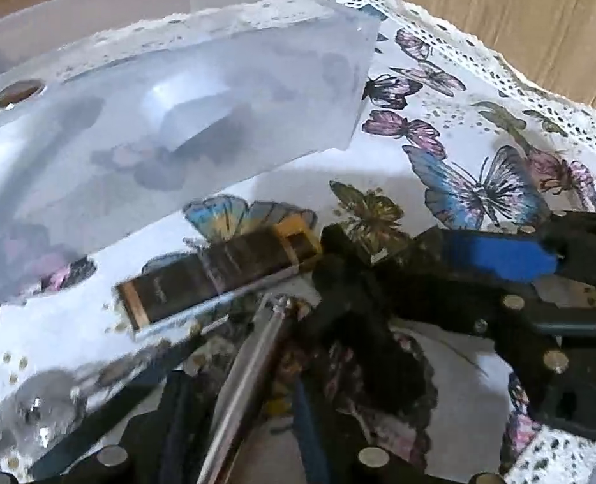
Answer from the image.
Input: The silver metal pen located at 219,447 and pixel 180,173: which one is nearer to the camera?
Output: The silver metal pen located at 219,447 is nearer the lens.
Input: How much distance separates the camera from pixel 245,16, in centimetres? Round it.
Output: It's 22 centimetres away.
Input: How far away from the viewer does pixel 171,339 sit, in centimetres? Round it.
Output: Looks like 13 centimetres.
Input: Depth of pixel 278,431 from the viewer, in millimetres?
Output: Estimated at 112 millimetres.
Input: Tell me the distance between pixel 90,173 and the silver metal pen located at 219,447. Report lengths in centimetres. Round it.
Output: Just about 10 centimetres.
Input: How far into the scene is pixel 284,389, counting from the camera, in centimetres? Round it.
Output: Estimated at 12 centimetres.
